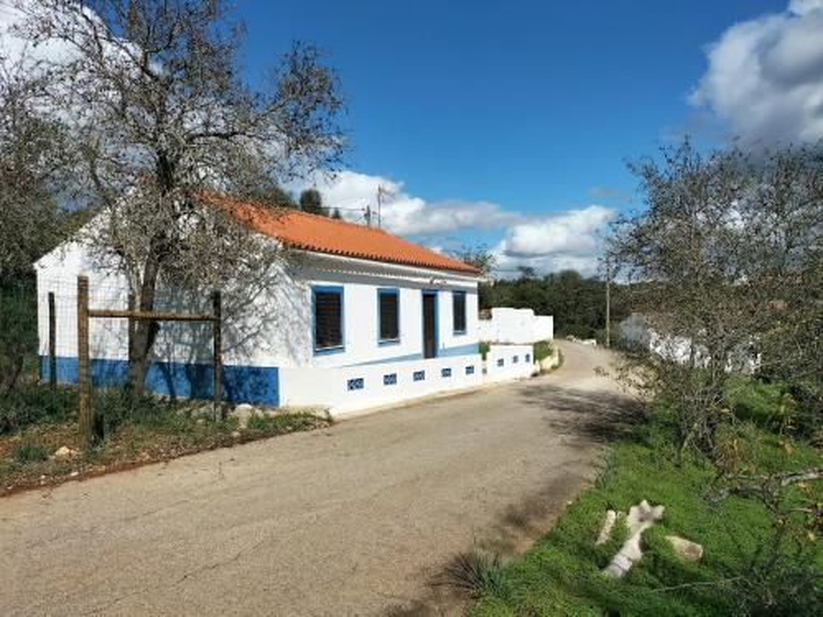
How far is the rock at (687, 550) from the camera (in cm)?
525.0
